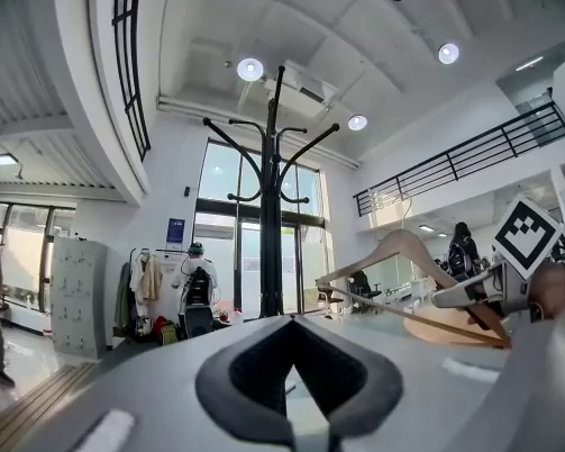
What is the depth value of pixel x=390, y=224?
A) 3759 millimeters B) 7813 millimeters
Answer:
A) 3759 millimeters
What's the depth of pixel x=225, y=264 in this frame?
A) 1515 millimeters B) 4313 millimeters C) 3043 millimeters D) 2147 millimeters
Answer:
C) 3043 millimeters
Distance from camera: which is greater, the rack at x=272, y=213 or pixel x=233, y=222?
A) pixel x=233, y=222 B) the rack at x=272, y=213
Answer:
A) pixel x=233, y=222
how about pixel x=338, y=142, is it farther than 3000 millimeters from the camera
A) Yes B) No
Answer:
A) Yes
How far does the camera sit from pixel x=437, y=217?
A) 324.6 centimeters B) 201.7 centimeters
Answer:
A) 324.6 centimeters
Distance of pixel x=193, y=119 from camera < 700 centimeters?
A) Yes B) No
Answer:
A) Yes
